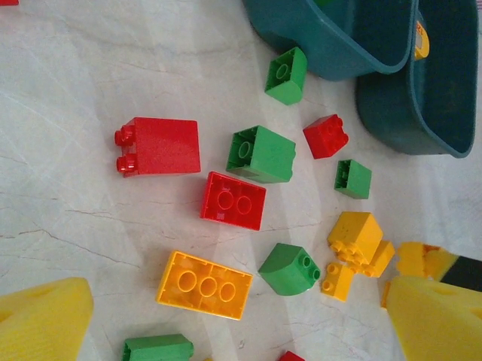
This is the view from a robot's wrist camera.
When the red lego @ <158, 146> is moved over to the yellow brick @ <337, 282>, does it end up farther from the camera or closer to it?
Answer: farther
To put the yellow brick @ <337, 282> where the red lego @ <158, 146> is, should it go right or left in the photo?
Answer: left
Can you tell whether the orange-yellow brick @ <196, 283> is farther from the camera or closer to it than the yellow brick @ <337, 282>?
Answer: closer
